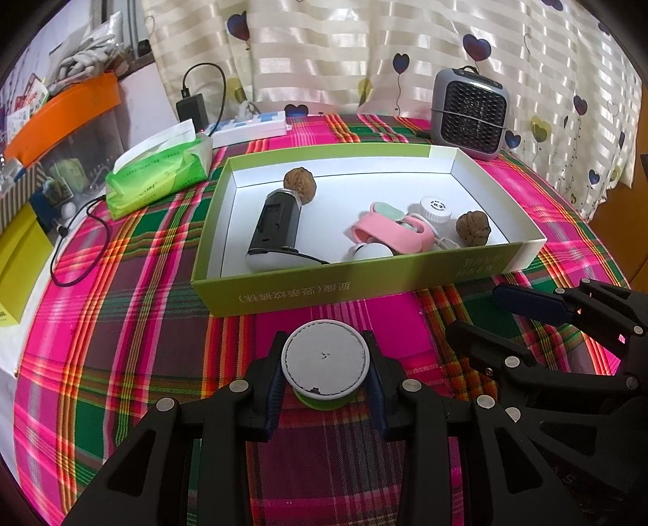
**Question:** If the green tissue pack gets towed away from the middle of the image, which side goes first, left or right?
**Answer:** Left.

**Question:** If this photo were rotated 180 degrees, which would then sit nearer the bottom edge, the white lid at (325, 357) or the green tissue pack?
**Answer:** The green tissue pack.

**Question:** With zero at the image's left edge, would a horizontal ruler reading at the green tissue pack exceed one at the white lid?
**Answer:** No.

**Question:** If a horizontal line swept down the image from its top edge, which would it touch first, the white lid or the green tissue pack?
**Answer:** The green tissue pack.

